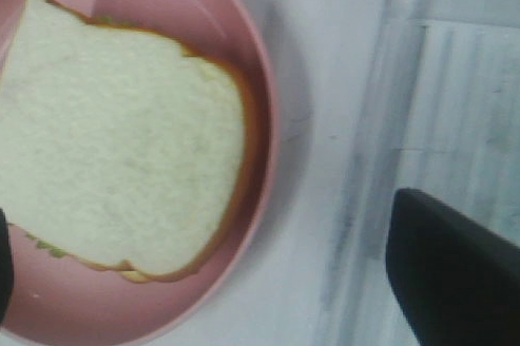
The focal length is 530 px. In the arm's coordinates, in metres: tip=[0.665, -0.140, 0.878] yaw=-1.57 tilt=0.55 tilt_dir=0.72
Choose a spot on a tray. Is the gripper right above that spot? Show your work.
Tray: at (442, 130)
Going straight down, the gripper lands at: (293, 177)
Error right in the image ≈ 0.064 m
Error up in the image ≈ 0.024 m
Image right, in the arm's axes = (cos(yaw), sin(yaw)) = (cos(-1.57), sin(-1.57)) = (0.001, -1.000)
Image up, in the arm's axes = (-sin(yaw), cos(yaw)) = (1.000, 0.001)
Move = error right × image right + error up × image up = 0.064 × (0.001, -1.000) + 0.024 × (1.000, 0.001) = (0.024, -0.064) m
Goal = tip + move = (0.665, -0.140) + (0.024, -0.064) = (0.689, -0.204) m
Length of the move = √(0.024² + (-0.064)²) = 0.068 m
Lined up (within 0.02 m)? 0.068 ≥ 0.02, so no
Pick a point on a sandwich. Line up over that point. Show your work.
Sandwich: at (110, 141)
Going straight down, the gripper lands at: (293, 177)
Error right in the image ≈ -0.071 m
Error up in the image ≈ 0.018 m
Image right, in the arm's axes = (cos(yaw), sin(yaw)) = (cos(-1.57), sin(-1.57)) = (0.001, -1.000)
Image up, in the arm's axes = (-sin(yaw), cos(yaw)) = (1.000, 0.001)
Move = error right × image right + error up × image up = -0.071 × (0.001, -1.000) + 0.018 × (1.000, 0.001) = (0.018, 0.071) m
Goal = tip + move = (0.665, -0.140) + (0.018, 0.071) = (0.683, -0.069) m
Length of the move = √(0.018² + 0.071²) = 0.073 m
Lined up before the move (within 0.02 m)? 0.073 ≥ 0.02, so no
